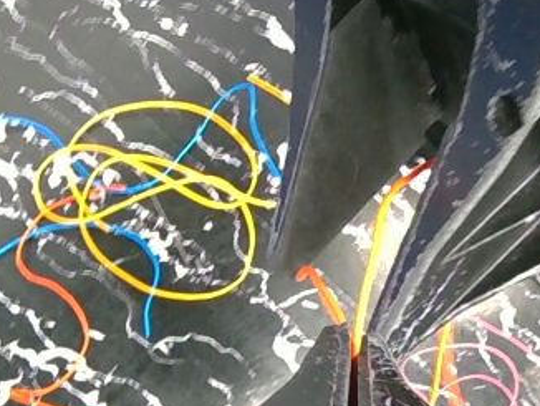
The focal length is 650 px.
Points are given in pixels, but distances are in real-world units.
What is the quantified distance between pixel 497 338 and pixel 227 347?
0.661ft

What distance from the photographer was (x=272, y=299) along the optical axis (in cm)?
44.8

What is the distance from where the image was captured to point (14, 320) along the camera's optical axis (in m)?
0.418

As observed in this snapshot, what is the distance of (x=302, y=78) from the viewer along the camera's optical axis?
0.601 feet

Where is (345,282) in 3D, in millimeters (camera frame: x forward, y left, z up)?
(460, -55, -57)

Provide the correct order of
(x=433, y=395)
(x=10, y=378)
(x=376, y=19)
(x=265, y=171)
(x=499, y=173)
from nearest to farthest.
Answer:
(x=499, y=173), (x=376, y=19), (x=10, y=378), (x=433, y=395), (x=265, y=171)

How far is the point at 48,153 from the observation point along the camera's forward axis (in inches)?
18.16

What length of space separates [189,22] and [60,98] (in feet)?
0.370

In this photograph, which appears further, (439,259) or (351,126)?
(351,126)

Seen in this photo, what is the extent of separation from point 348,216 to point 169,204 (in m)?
0.269

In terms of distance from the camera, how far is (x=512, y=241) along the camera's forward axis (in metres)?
0.173

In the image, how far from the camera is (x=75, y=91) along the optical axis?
1.577ft

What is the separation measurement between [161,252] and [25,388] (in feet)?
0.383

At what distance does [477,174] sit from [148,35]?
408mm

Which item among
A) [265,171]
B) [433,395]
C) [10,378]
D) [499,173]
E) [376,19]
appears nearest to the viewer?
[499,173]

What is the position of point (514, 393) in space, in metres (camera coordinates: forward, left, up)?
(0.449, -0.181, -0.141)

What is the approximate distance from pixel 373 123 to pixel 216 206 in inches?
11.05

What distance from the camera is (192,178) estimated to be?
471mm

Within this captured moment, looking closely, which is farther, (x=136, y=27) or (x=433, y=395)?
(x=136, y=27)

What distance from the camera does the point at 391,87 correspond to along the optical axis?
0.628 feet

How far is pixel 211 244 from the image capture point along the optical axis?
1.494 feet

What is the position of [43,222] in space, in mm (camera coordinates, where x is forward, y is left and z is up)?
(443, 144, -14)

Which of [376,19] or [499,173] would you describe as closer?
[499,173]
